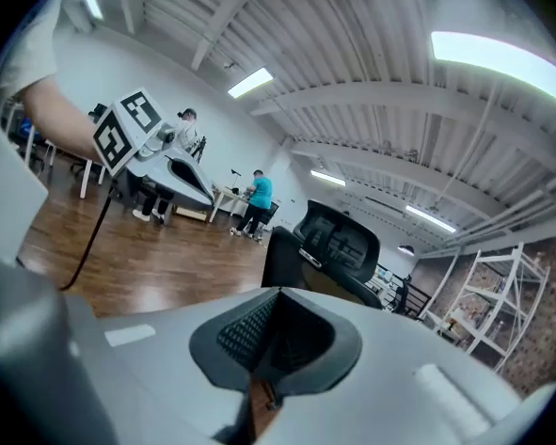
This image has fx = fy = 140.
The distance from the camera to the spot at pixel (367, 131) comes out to 2.0 meters.
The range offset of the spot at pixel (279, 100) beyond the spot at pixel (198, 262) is 0.6 meters.
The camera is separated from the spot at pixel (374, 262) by 0.4 meters.
